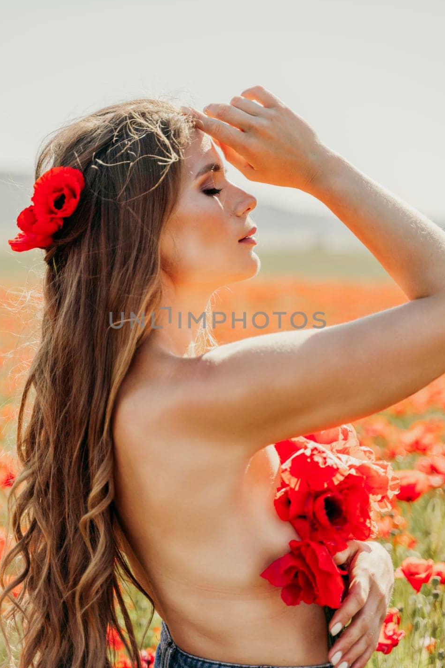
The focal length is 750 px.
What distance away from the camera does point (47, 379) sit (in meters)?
2.19

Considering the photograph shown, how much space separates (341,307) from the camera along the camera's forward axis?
46.8ft

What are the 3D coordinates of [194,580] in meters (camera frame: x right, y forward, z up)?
(-0.07, 1.91, -0.63)

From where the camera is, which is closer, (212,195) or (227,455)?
(227,455)

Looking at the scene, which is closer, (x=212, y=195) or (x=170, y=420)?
(x=170, y=420)

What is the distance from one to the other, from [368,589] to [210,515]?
509 mm

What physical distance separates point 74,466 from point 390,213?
1.10 metres

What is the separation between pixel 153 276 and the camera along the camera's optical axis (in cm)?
202

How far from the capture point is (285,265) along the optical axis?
66872mm

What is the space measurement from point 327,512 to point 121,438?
1.91 ft

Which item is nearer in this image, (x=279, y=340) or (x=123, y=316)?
(x=279, y=340)

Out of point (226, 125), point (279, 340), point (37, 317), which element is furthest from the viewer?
point (37, 317)

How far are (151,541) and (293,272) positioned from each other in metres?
53.6

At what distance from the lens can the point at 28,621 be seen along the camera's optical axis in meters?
2.29

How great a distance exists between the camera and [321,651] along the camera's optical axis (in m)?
1.97

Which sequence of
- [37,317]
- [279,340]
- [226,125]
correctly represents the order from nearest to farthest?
[279,340], [226,125], [37,317]

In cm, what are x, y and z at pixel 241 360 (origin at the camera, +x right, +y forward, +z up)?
(4, 167, -6)

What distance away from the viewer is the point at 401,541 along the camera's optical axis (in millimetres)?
3474

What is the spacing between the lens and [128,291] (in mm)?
2033

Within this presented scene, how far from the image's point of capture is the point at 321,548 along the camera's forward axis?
1861mm

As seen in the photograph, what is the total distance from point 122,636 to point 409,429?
170 inches

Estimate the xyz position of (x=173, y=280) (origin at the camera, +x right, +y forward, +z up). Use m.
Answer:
(-0.14, 2.12, 0.15)

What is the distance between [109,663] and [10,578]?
0.83 meters
